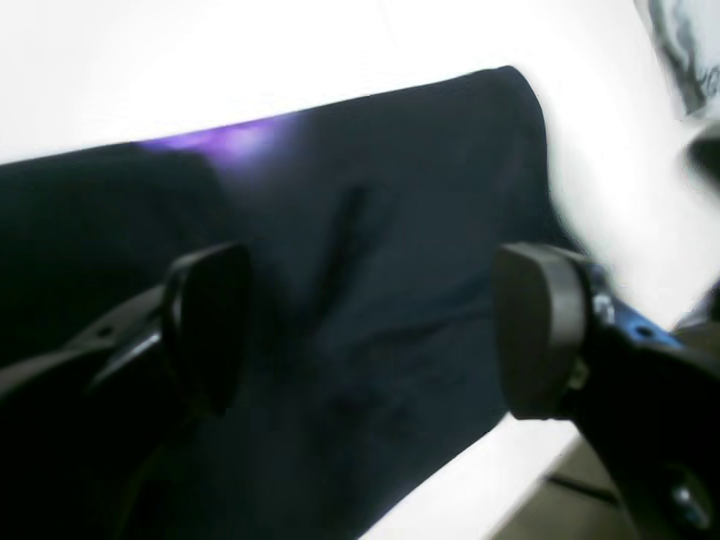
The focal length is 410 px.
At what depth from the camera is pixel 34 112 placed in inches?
6.47

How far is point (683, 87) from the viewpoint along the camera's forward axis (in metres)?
0.463

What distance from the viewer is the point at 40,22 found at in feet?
0.552

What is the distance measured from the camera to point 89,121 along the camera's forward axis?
0.566ft
